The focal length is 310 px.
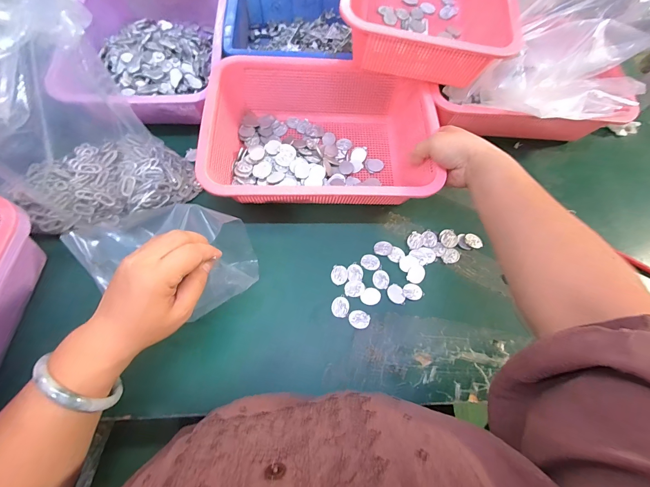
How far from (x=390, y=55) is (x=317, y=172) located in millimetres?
177

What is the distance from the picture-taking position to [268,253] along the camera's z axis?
40.3 cm

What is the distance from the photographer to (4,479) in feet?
0.72

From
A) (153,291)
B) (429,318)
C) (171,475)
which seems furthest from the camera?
(429,318)

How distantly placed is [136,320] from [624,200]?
2.121 feet

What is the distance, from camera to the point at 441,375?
366 mm

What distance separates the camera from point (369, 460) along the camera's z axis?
7.55 inches

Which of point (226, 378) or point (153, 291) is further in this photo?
point (226, 378)

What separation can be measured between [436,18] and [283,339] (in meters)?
0.54

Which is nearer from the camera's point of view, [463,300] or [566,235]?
[566,235]

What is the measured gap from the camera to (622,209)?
1.518ft

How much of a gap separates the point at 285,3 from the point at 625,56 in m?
0.51

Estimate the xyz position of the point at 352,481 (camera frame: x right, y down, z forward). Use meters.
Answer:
(0.016, 0.142, 0.186)

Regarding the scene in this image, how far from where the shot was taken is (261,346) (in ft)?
1.21

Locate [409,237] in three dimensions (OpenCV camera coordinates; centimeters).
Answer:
(11.8, -0.8, 43.3)

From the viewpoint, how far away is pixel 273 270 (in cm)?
39.7

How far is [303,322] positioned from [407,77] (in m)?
0.37

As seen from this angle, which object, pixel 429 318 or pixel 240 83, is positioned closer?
pixel 429 318

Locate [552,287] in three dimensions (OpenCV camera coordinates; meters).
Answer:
(0.200, 0.039, 0.274)

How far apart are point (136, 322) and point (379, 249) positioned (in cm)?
28.9

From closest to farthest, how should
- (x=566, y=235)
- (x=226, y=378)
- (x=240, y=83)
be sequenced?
(x=566, y=235)
(x=226, y=378)
(x=240, y=83)

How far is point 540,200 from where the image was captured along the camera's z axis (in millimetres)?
298

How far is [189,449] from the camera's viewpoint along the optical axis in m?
0.22
